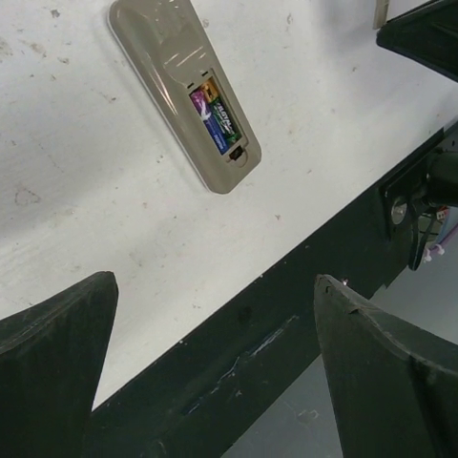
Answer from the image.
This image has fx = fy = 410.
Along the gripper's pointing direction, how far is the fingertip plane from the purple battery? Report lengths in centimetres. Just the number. 13.9
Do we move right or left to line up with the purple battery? left
